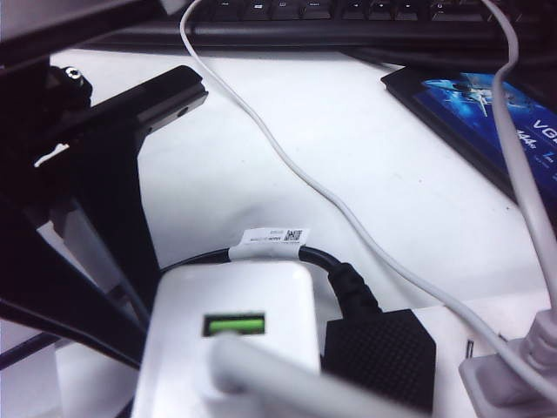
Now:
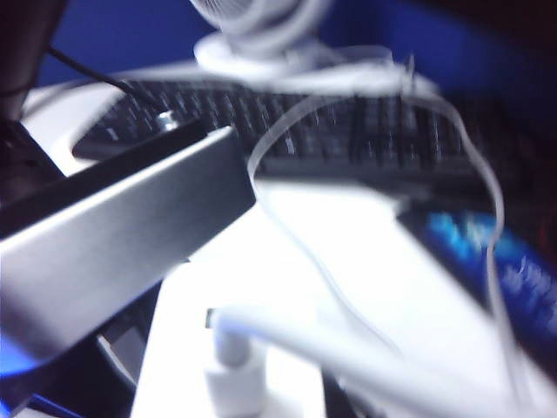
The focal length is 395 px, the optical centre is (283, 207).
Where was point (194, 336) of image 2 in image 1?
moved
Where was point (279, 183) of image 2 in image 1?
[248, 58]
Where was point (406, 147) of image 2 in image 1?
[401, 6]
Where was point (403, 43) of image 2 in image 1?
out of view
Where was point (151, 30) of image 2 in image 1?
out of view
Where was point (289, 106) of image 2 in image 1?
out of view
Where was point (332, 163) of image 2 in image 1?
[310, 27]
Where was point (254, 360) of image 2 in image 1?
moved
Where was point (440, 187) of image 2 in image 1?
[441, 51]
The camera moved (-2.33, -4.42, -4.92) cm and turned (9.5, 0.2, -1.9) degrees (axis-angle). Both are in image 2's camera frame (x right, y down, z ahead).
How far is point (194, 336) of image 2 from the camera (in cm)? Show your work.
Match in image 1: it moved, so can't triangulate
Estimated depth ≈ 7.8 cm
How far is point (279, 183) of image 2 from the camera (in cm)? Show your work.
Match in image 1: (248, 58)
Lens distortion: small
Without the rotation = (248, 58) rotated by (-9.5, -0.2, 1.9) degrees = (252, 128)
Parallax in y = 128 - 183 = -55 px
Pixels from centre = 128 - 207 = -79 px
Depth = (focal length * move down - pixels from centre * move ahead) / parallax = (395 * (-4.42) - (-79) * (-4.92)) / (-55) = (-1745.9 - 388.68) / (-55) = -2134.58 / (-55) = 38.8 cm
